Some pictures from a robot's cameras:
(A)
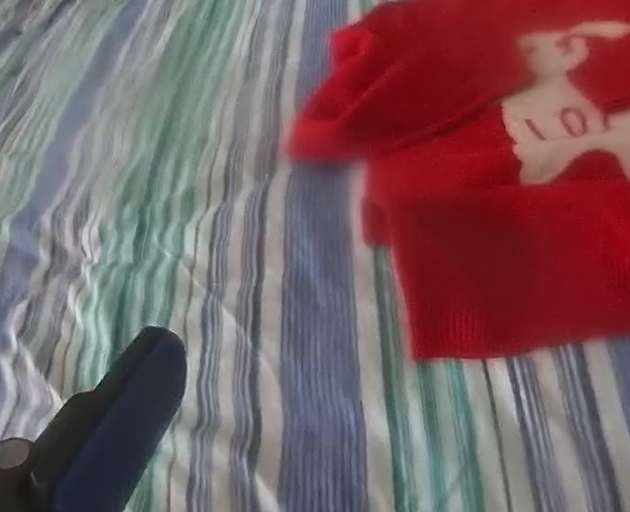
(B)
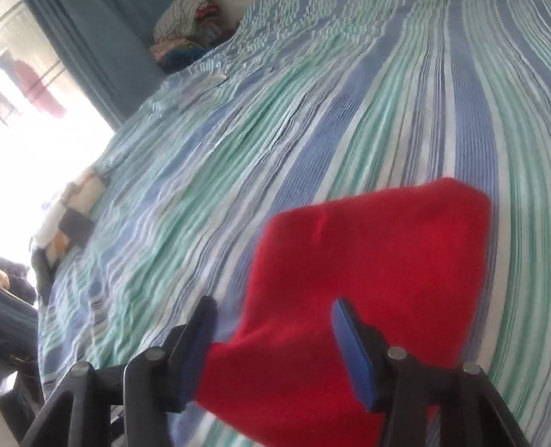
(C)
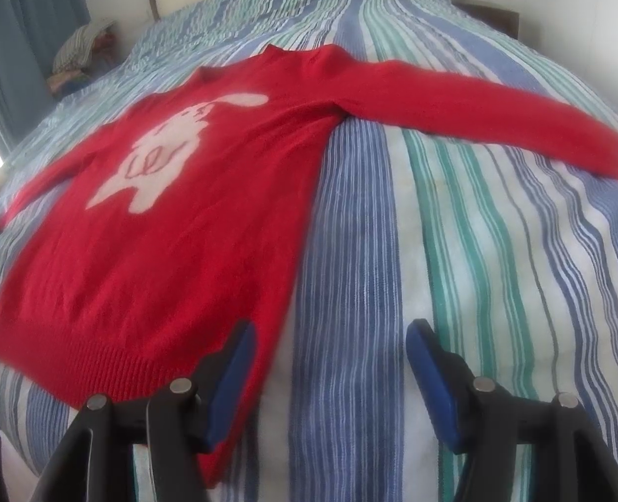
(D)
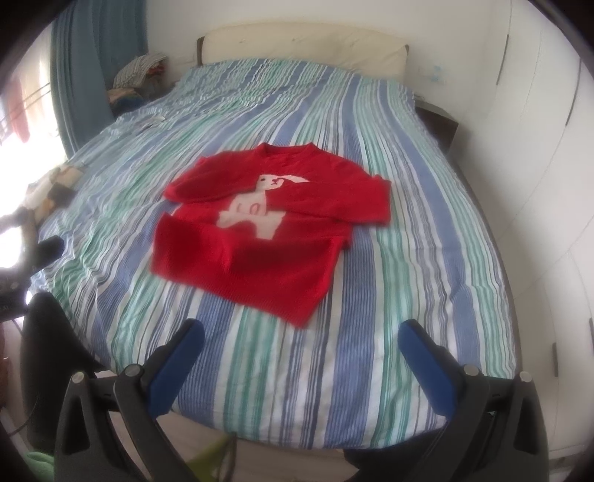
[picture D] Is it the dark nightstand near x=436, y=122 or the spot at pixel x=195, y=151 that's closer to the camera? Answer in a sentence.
Between the dark nightstand near x=436, y=122 and the spot at pixel x=195, y=151, the one closer to the camera is the spot at pixel x=195, y=151.
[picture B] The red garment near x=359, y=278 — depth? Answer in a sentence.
The red garment near x=359, y=278 is at a depth of 19.5 cm.
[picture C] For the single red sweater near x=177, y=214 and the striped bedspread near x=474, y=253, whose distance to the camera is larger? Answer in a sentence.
As for the single red sweater near x=177, y=214 and the striped bedspread near x=474, y=253, the farther away is the single red sweater.
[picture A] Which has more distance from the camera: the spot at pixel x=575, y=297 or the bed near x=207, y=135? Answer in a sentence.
Seen from the camera, of the bed near x=207, y=135 and the spot at pixel x=575, y=297 the further one is the bed near x=207, y=135.
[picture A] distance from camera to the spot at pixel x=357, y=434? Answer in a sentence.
The scene depth at the spot at pixel x=357, y=434 is 31.0 cm.
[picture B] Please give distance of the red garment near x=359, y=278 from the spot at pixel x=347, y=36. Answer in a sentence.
The vector from the red garment near x=359, y=278 to the spot at pixel x=347, y=36 has a length of 68.9 cm.
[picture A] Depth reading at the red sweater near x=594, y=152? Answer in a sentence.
Measured from the camera, the red sweater near x=594, y=152 is 35.3 cm away.
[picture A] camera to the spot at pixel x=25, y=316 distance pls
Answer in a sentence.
From where the picture was taken, the spot at pixel x=25, y=316 is about 44.2 cm away.
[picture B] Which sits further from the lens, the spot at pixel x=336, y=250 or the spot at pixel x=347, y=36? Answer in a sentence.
Seen from the camera, of the spot at pixel x=347, y=36 and the spot at pixel x=336, y=250 the further one is the spot at pixel x=347, y=36.
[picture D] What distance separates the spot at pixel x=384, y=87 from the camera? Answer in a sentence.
The estimated depth of the spot at pixel x=384, y=87 from the camera is 107.0 cm.
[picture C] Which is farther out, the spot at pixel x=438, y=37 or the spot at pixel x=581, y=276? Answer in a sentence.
Of the spot at pixel x=438, y=37 and the spot at pixel x=581, y=276, the one sitting further away is the spot at pixel x=438, y=37.
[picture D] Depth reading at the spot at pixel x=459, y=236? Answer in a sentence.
The camera is separated from the spot at pixel x=459, y=236 by 38.8 cm.
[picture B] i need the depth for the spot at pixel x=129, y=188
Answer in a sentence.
The distance between the lens and the spot at pixel x=129, y=188 is 51.9 cm.
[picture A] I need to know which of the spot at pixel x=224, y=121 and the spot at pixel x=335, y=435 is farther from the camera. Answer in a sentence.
Of the spot at pixel x=224, y=121 and the spot at pixel x=335, y=435, the more remote from the camera is the spot at pixel x=224, y=121.
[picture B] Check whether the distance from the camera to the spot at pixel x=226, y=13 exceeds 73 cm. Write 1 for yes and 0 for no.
1
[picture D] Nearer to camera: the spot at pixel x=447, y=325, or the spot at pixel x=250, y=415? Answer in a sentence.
In the comparison between the spot at pixel x=447, y=325 and the spot at pixel x=250, y=415, the closer to the camera is the spot at pixel x=250, y=415.
